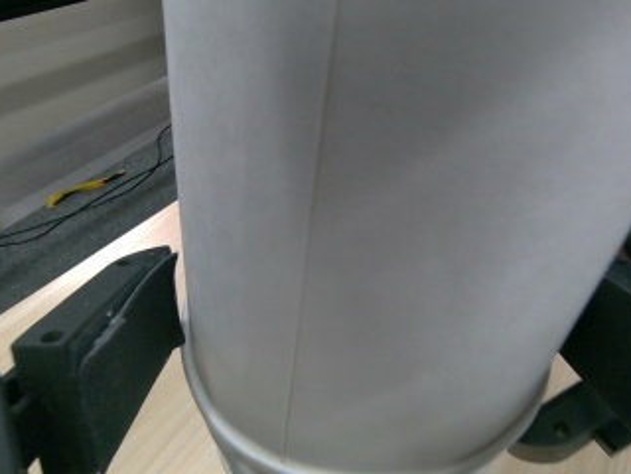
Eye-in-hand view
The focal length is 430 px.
Measured from the camera, the farther of the spot at pixel (310,415) and the spot at pixel (111,107) is the spot at pixel (111,107).
The spot at pixel (40,330) lies at roughly 6.5 cm from the camera.
The distance between the lens and the spot at pixel (54,388) is 6.2 cm.
Measured in 3D, the distance from the spot at pixel (152,291) to the spot at pixel (486,419) is 6.3 cm.
The spot at pixel (60,445) appears at a camera distance of 6.5 cm.
Seen from the camera, the spot at pixel (486,419) lies at a depth of 6.8 cm.
The photo places the spot at pixel (152,291) at a depth of 8.1 cm.
